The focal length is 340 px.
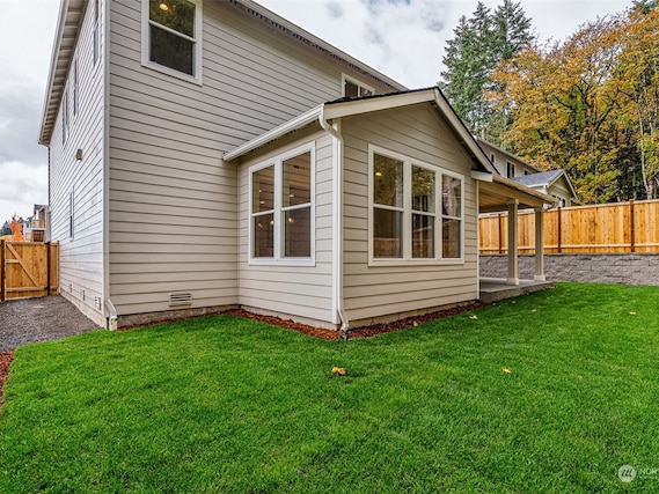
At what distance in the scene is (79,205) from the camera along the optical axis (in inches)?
273

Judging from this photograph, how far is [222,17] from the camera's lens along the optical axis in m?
6.26

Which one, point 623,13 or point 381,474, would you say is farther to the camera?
point 623,13

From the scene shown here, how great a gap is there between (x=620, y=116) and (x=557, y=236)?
12661mm

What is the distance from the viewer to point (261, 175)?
580 centimetres

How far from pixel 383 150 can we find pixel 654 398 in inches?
158

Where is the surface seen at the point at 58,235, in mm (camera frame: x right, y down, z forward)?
(-7903, -337, 10122)

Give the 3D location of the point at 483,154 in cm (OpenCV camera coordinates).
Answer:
(302, -181, 669)

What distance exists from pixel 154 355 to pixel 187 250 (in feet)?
7.72

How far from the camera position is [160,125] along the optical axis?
5.49 metres

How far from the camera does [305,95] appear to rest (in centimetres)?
758

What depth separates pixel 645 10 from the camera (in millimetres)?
16762

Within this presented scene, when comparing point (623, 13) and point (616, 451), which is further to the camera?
point (623, 13)

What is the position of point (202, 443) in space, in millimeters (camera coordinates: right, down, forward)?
(-755, 1169, 2048)

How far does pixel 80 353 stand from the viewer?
12.5 ft

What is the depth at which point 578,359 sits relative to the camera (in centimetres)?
346

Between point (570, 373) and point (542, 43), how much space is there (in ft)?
74.1

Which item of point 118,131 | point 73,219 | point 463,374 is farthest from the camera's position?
point 73,219

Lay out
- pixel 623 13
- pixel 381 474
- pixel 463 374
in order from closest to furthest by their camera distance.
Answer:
pixel 381 474 < pixel 463 374 < pixel 623 13

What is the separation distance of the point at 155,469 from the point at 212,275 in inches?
172

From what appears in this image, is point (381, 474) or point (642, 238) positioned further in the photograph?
point (642, 238)

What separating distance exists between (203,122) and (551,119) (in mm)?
20835

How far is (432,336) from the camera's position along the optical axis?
14.7ft
